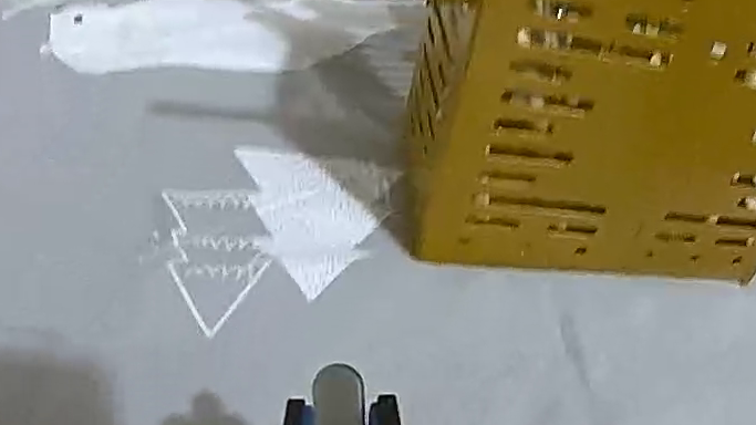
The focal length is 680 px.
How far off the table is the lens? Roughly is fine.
The camera is at 180 millimeters.
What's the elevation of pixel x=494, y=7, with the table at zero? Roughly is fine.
It's 98 millimeters up.
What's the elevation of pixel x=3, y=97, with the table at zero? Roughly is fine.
Its height is 0 millimeters.
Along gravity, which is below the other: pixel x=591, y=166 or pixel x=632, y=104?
It's pixel x=591, y=166.
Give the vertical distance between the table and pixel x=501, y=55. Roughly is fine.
It's 83 millimeters up.
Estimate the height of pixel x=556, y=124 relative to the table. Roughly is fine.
Its height is 62 millimeters.
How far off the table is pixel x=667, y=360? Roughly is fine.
It's 0 millimeters up.
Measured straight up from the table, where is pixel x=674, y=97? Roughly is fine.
It's 79 millimeters up.
